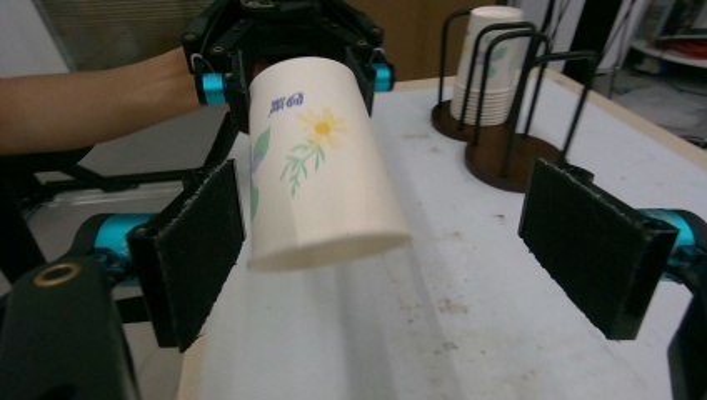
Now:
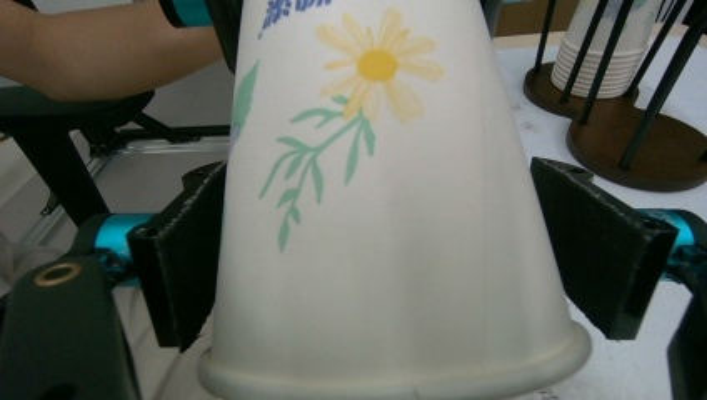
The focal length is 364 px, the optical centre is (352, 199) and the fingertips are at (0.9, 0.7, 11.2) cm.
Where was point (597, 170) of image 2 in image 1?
[485, 179]
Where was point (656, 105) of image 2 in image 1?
[526, 129]
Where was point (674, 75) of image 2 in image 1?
[535, 106]
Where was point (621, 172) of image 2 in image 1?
[501, 180]
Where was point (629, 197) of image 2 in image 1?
[509, 198]
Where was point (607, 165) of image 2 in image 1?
[492, 175]
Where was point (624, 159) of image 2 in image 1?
[503, 170]
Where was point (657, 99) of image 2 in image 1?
[528, 124]
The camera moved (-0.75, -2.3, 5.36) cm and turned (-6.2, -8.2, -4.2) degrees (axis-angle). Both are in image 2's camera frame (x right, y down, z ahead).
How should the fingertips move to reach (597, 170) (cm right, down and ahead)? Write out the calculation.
In image 1: (485, 179)
Lens distortion: small
Without the rotation = (485, 179) rotated by (6.2, 8.2, 4.2) degrees = (552, 149)
Disparity in x = 552 − 597 = -45 px
Pixels from centre = 552 − 352 = 200 px
Depth = (focal length × move right − pixels from centre × move ahead) / disparity = (364 × (-0.75) − 200 × 5.36) / (-45) = (-273 − 1072) / (-45) = -1345 / (-45) = 29.9 cm
Right of the camera ≈ 20.4 cm
Down from the camera ≈ -2.4 cm
Offset = (right, down, depth) − fingertips = (20.4, -2.4, 29.9) − (0.9, 0.7, 11.2) = (19.5, -3.1, 18.7) cm
Between the fingers? no
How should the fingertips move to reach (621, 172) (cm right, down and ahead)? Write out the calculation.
In image 1: (501, 180)
Lens distortion: small
Without the rotation = (501, 180) rotated by (6.2, 8.2, 4.2) degrees = (571, 151)
Disparity in x = 571 − 621 = -50 px
Pixels from centre = 571 − 352 = 219 px
Depth = (focal length × move right − pixels from centre × move ahead) / disparity = (364 × (-0.75) − 219 × 5.36) / (-50) = (-273 − 1173.84) / (-50) = -1446.84 / (-50) = 28.9 cm
Right of the camera ≈ 21.6 cm
Down from the camera ≈ -2.2 cm
Offset = (right, down, depth) − fingertips = (21.6, -2.2, 28.9) − (0.9, 0.7, 11.2) = (20.7, -2.9, 17.7) cm
Between the fingers? no
